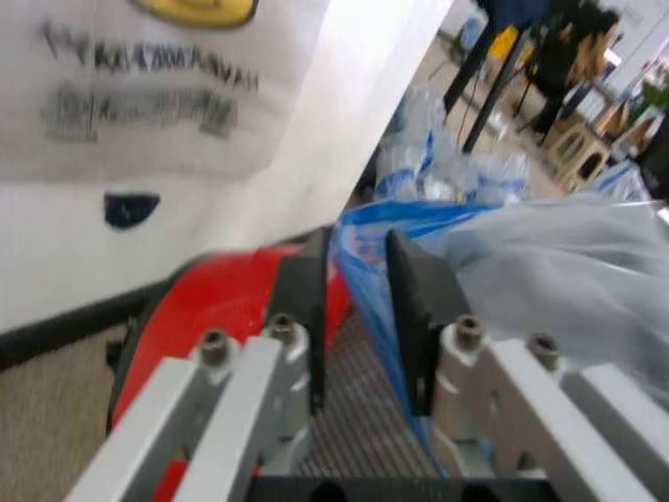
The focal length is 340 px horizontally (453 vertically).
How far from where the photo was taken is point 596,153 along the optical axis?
121.13 inches

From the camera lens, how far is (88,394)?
1.461 ft

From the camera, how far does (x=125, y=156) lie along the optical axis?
349 millimetres

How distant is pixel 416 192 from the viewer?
0.97 metres

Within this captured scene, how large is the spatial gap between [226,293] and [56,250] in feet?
0.94

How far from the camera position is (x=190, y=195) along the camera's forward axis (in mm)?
456

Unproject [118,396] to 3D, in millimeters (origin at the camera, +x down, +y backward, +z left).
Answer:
(66, -209, 135)

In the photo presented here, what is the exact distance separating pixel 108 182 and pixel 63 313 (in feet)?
0.56

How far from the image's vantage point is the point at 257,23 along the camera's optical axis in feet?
1.11

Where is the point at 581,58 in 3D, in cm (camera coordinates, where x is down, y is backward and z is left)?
(-149.0, -340.3, -249.3)

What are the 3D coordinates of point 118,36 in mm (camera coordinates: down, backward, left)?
(-134, -273, 177)

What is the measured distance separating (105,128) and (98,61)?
0.05m

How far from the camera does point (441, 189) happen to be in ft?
3.45

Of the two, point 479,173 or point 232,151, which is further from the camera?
point 479,173

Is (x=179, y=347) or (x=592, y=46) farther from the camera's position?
(x=592, y=46)

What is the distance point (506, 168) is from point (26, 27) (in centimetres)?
131.5

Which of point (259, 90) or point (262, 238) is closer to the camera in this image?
point (259, 90)

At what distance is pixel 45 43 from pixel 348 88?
0.40 m

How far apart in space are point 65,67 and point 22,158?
7.8 cm

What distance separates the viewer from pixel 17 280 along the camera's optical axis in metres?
0.36

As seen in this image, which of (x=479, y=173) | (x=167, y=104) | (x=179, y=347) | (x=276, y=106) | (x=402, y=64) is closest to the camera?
(x=179, y=347)

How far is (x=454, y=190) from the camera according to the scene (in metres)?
1.09

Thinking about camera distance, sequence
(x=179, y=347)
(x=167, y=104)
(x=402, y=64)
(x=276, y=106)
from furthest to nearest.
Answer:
(x=402, y=64) > (x=276, y=106) > (x=167, y=104) > (x=179, y=347)
